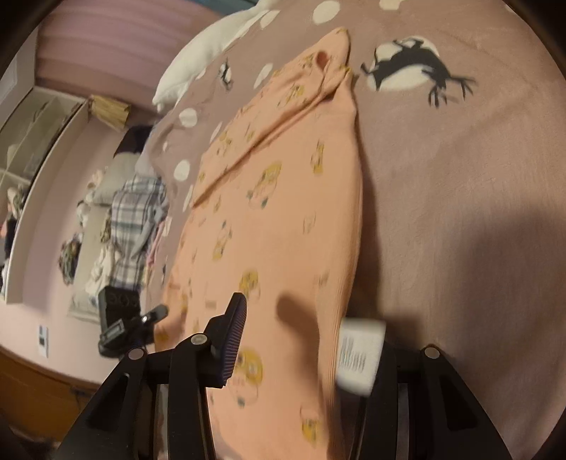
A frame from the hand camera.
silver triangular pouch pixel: Not in this picture.
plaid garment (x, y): <136, 219>
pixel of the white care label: <359, 348>
